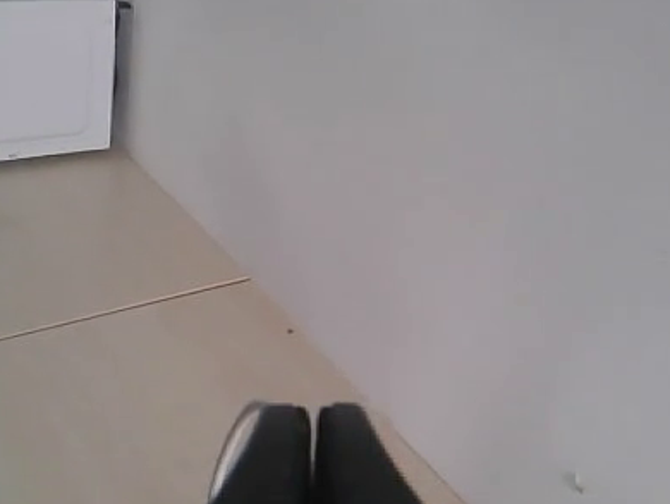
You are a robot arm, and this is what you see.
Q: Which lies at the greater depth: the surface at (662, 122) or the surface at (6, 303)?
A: surface at (6, 303)
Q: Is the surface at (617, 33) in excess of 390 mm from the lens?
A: yes
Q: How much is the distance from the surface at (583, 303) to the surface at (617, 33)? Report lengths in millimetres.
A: 215
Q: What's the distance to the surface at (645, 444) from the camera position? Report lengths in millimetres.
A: 683
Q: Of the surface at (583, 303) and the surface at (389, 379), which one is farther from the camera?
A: surface at (389, 379)
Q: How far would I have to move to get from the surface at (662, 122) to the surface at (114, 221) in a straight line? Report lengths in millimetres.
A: 802
